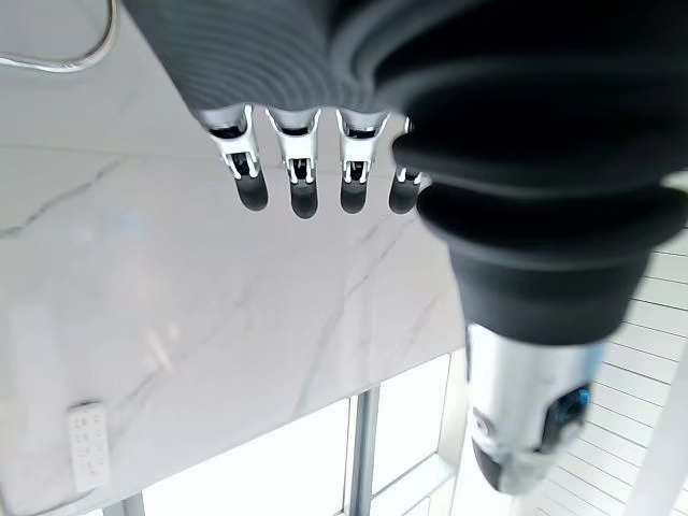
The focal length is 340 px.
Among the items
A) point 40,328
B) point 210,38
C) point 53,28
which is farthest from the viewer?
point 40,328

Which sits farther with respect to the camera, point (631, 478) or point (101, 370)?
point (631, 478)

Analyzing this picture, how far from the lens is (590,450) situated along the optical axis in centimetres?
155.8

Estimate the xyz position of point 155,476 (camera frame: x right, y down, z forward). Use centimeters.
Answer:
(-50.4, 51.6, 84.9)

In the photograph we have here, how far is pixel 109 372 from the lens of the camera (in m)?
0.739

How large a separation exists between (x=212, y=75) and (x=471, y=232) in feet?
0.229

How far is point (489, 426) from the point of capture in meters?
0.070

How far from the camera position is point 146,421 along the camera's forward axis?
2.656ft

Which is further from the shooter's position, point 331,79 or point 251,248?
point 251,248

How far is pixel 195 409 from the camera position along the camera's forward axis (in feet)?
2.878

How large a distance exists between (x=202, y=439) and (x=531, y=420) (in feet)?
3.409

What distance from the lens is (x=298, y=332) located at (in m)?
1.018

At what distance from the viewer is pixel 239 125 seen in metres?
0.114

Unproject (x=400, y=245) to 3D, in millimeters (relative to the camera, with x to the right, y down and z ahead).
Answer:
(177, -110, 1210)

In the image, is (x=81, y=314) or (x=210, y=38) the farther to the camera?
(x=81, y=314)

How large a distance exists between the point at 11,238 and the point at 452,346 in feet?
5.019

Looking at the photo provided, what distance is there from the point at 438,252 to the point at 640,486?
134.8 centimetres

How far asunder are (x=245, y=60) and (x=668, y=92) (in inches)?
2.87

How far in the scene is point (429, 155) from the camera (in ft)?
0.192

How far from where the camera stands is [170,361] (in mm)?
814

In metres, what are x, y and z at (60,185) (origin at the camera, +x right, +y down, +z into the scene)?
(-0.549, -0.170, 0.624)

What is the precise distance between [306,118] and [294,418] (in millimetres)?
1106

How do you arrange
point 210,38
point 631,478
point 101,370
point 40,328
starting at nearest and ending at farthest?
point 210,38 < point 40,328 < point 101,370 < point 631,478
